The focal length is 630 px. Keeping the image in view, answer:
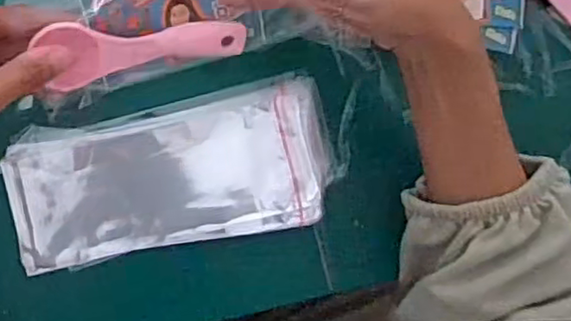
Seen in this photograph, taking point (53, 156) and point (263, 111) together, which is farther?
point (263, 111)

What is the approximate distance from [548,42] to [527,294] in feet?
0.582

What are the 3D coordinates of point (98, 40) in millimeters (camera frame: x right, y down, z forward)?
(-93, -60, 303)

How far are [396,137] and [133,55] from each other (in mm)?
187

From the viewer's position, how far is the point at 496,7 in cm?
42.6

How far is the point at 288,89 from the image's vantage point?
400 millimetres

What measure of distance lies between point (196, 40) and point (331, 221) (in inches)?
6.04

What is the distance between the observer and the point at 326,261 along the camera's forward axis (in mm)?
416

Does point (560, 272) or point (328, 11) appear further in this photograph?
point (560, 272)

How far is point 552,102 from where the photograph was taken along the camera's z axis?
0.459 m

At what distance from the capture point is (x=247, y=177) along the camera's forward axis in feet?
1.308

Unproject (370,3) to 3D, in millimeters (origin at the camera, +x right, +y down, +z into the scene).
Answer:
(39, -76, 320)

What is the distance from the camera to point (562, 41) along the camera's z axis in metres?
0.459

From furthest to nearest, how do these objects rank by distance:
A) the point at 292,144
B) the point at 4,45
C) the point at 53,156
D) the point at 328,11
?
the point at 292,144
the point at 53,156
the point at 328,11
the point at 4,45

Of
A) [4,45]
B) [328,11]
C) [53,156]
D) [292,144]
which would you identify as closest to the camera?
[4,45]

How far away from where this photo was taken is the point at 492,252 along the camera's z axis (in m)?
0.375

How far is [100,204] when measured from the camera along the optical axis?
377 millimetres

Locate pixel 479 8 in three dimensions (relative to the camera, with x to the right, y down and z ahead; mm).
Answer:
(116, -94, 421)

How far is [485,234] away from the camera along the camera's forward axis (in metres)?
0.375

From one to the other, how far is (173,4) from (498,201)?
0.207 metres

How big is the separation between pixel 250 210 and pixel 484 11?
0.624ft

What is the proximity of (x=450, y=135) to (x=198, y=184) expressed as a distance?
0.149 m

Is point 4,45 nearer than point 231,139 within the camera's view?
Yes
